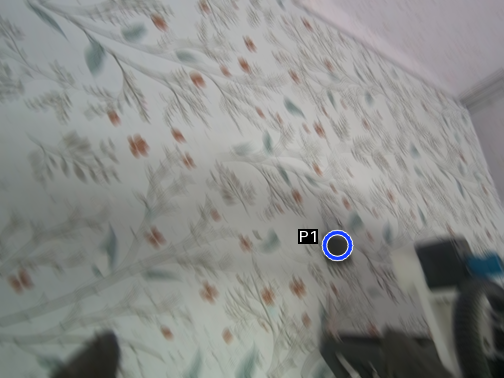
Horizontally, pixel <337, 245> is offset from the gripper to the right.
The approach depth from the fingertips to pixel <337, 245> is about 0.183 metres.
